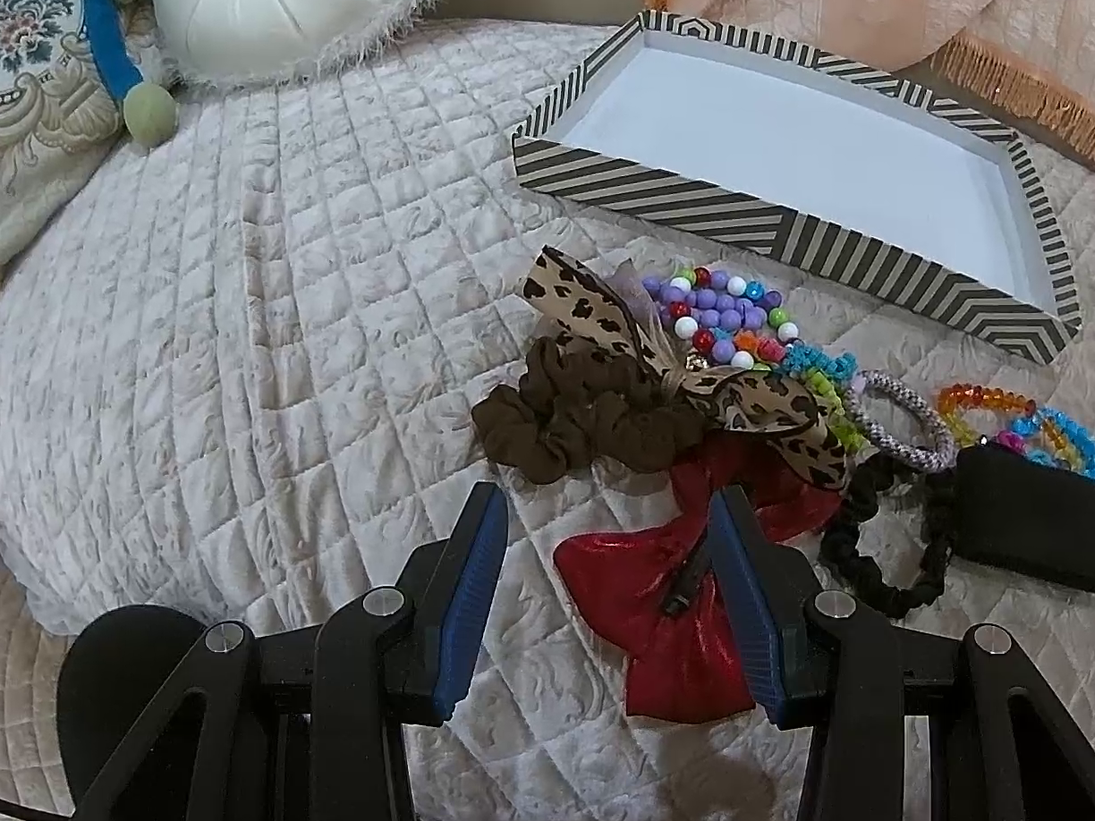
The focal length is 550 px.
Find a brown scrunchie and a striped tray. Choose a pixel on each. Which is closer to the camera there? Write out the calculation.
Brown scrunchie: pixel (584, 403), depth ≈ 19.6 cm
Striped tray: pixel (843, 254), depth ≈ 25.0 cm
Depths: 19.6 < 25.0
Closer: brown scrunchie
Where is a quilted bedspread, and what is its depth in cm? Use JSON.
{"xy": [221, 384], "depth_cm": 22.2}
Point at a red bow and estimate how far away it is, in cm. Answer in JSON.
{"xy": [683, 674], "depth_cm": 14.9}
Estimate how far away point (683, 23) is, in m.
0.385
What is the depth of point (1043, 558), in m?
0.160
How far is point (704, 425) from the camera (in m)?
0.192
